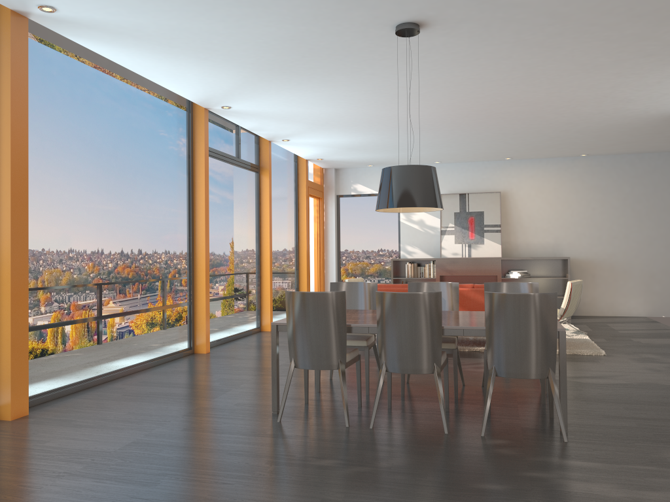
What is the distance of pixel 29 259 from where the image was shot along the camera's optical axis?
4847 mm

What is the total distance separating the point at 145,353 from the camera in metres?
6.44

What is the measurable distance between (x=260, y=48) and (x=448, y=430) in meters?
3.68

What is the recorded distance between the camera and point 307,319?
4.23 m

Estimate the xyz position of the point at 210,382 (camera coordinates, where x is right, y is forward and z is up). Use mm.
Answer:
(-1224, 5696, -1337)

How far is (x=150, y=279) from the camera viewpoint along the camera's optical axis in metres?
6.55

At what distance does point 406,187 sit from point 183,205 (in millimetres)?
3642

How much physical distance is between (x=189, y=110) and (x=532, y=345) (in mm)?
5355

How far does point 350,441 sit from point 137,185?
154 inches

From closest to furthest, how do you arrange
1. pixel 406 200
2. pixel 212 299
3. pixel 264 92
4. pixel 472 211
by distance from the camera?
1. pixel 406 200
2. pixel 264 92
3. pixel 212 299
4. pixel 472 211

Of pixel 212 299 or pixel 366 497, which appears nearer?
pixel 366 497

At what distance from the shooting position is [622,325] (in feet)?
32.1

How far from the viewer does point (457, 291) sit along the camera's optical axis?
5.38 meters

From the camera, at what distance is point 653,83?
6600mm

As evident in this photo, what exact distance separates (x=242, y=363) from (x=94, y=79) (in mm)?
3396

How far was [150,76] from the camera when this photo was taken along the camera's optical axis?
615cm

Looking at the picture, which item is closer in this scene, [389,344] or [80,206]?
[389,344]

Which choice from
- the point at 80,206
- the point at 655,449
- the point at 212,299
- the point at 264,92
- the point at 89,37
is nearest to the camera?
the point at 655,449

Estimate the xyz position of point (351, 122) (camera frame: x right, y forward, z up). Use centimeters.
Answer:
(24, 835, 178)

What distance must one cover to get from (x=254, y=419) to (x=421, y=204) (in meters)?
2.09

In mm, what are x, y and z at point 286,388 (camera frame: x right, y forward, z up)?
(-360, 4340, -1068)

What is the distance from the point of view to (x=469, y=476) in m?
3.19

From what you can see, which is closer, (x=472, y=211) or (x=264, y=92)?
(x=264, y=92)
